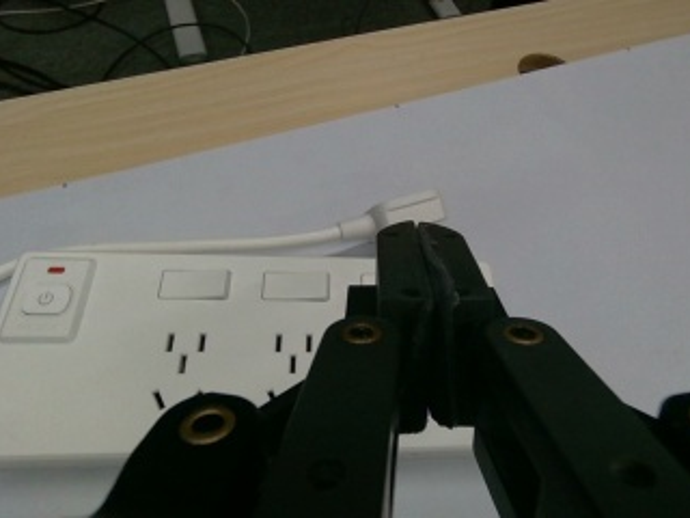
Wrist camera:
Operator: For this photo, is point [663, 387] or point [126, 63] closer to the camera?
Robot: Point [663, 387].
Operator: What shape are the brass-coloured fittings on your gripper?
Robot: They are round, like rings.
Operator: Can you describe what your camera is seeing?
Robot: My black gripper is closed above a white power strip with a white cable and plug behind it, all on a pale surface with a light wooden edge.
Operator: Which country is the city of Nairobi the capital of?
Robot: Nairobi is the capital of Kenya.
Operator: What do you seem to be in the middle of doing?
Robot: Probably handling a plug at a power strip.
